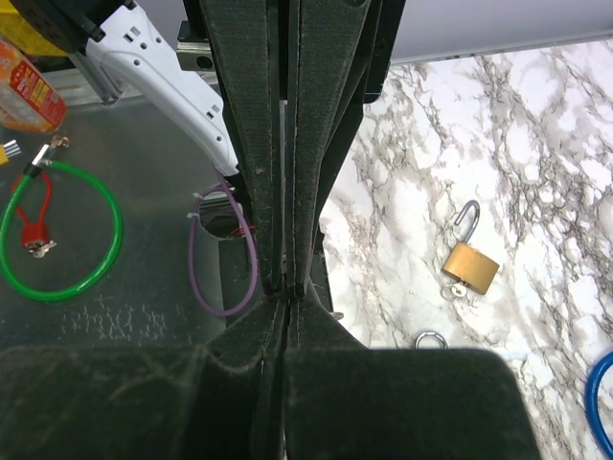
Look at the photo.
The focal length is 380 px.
Operator: Measured from the camera, is point 163,277 farther than point 510,95? True or false?
Robot: false
Operator: How far would I have to move to get from point 11,259 to point 433,198 in a straight line?
Robot: The distance is about 655 mm.
Operator: How far from the camera would you say point 11,259 is?
Robot: Somewhere near 566 mm.
Operator: Distance, point 382,281 to point 510,95?
Robot: Around 412 mm.
Operator: Who's closer to the camera, point 433,198 or point 272,295?
Robot: Should be point 272,295.
Operator: At what distance from the camera does point 382,281 appear?
Robot: Its depth is about 545 mm.
Operator: What's the 3D distance point 163,277 to point 46,154?
Robot: approx 301 mm
Operator: Find the distance between point 46,154 and the camera.
Robot: Its depth is about 617 mm.
